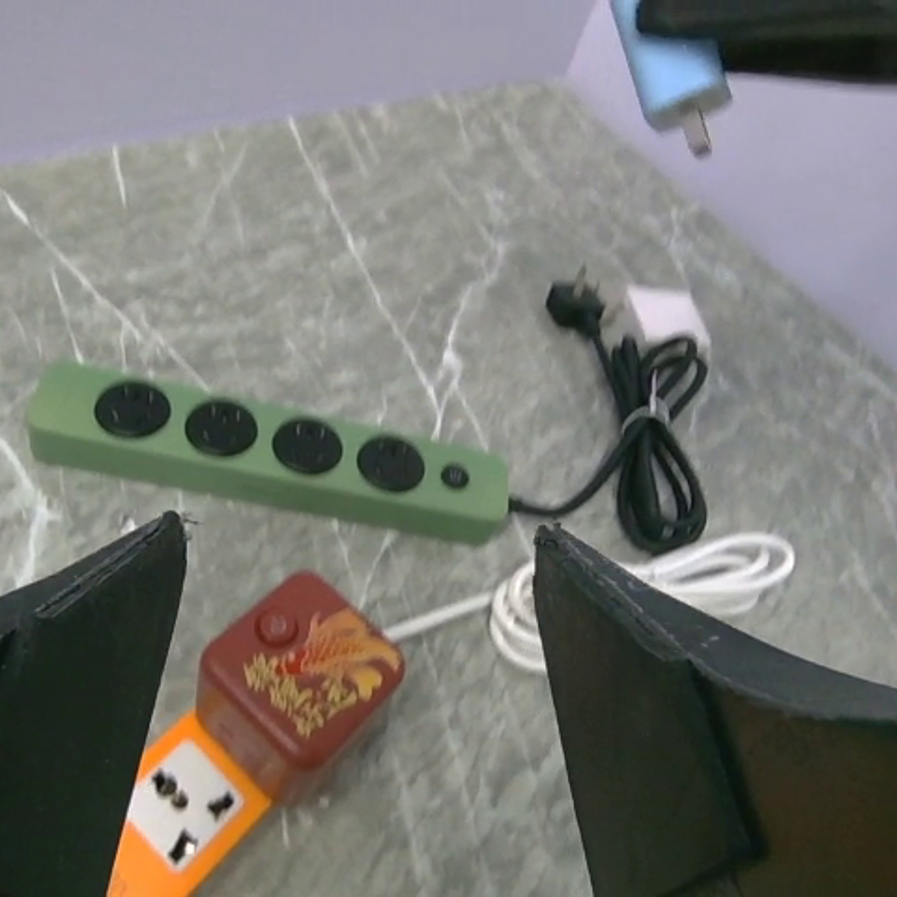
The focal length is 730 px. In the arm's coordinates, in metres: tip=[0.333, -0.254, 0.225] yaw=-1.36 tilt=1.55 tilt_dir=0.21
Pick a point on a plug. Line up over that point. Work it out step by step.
Plug: pixel (677, 75)
Spot straight below the gripper: (279, 723)
Offset right in the image ≈ 0.091 m
Offset up in the image ≈ 0.167 m
Image right, in the arm's axes = (cos(yaw), sin(yaw)) = (cos(-1.36), sin(-1.36)) = (0.209, -0.978)
Image up, in the arm's axes = (-sin(yaw), cos(yaw)) = (0.978, 0.209)
Move = offset right * image right + offset up * image up = 0.091 * (0.209, -0.978) + 0.167 * (0.978, 0.209) = (0.182, -0.054) m
Goal = tip + move = (0.333, -0.254) + (0.182, -0.054) = (0.515, -0.308) m
Distance to move = sqrt(0.182^2 + (-0.054)^2) = 0.190 m
Lined up to begin with (within 0.02 m)? 0.190 >= 0.02, so no
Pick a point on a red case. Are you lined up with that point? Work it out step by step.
Red case: pixel (299, 673)
Spot straight below the gripper: (279, 723)
Offset right in the image ≈ 0.005 m
Offset up in the image ≈ 0.017 m
Image right, in the arm's axes = (cos(yaw), sin(yaw)) = (cos(-1.36), sin(-1.36)) = (0.209, -0.978)
Image up, in the arm's axes = (-sin(yaw), cos(yaw)) = (0.978, 0.209)
Move = offset right * image right + offset up * image up = 0.005 * (0.209, -0.978) + 0.017 * (0.978, 0.209) = (0.018, -0.001) m
Goal = tip + move = (0.333, -0.254) + (0.018, -0.001) = (0.351, -0.255) m
Distance to move = sqrt(0.018^2 + (-0.001)^2) = 0.018 m
Lined up (within 0.02 m)? 0.018 < 0.02, so yes
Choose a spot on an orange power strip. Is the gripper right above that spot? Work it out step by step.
Orange power strip: pixel (195, 804)
Spot straight below the gripper: (279, 723)
Offset right in the image ≈ -0.022 m
Offset up in the image ≈ -0.014 m
Image right, in the arm's axes = (cos(yaw), sin(yaw)) = (cos(-1.36), sin(-1.36)) = (0.209, -0.978)
Image up, in the arm's axes = (-sin(yaw), cos(yaw)) = (0.978, 0.209)
Move = offset right * image right + offset up * image up = -0.022 * (0.209, -0.978) + (-0.014) * (0.978, 0.209) = (-0.018, 0.019) m
Goal = tip + move = (0.333, -0.254) + (-0.018, 0.019) = (0.315, -0.235) m
Distance to move = sqrt((-0.018)^2 + 0.019^2) = 0.026 m
Lined up (within 0.02 m)? 0.026 >= 0.02, so no
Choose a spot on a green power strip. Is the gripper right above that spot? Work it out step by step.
Green power strip: pixel (109, 421)
Spot straight below the gripper: (279, 723)
Offset right in the image ≈ -0.094 m
Offset up in the image ≈ 0.155 m
Image right, in the arm's axes = (cos(yaw), sin(yaw)) = (cos(-1.36), sin(-1.36)) = (0.209, -0.978)
Image up, in the arm's axes = (-sin(yaw), cos(yaw)) = (0.978, 0.209)
Move = offset right * image right + offset up * image up = -0.094 * (0.209, -0.978) + 0.155 * (0.978, 0.209) = (0.132, 0.124) m
Goal = tip + move = (0.333, -0.254) + (0.132, 0.124) = (0.465, -0.130) m
Distance to move = sqrt(0.132^2 + 0.124^2) = 0.181 m
Lined up (within 0.02 m)? 0.181 >= 0.02, so no
